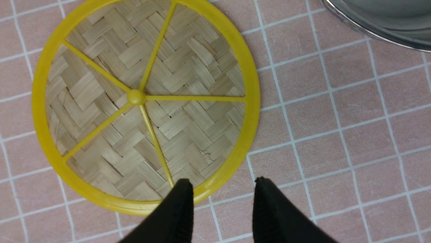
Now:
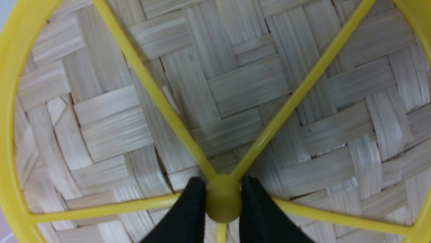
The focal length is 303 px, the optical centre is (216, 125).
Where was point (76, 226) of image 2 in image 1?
out of view
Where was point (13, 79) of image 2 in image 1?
out of view
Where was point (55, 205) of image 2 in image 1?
out of view
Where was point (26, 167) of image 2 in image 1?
out of view
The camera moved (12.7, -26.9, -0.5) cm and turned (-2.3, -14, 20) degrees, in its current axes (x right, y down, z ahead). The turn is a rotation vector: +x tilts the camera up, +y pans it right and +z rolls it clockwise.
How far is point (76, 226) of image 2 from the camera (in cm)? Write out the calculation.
Same point in image 1: out of view, so can't triangulate
Depth by eye: about 14.6 cm
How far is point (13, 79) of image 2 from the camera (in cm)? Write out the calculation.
Same point in image 1: out of view, so can't triangulate
Depth by eye: about 13.7 cm
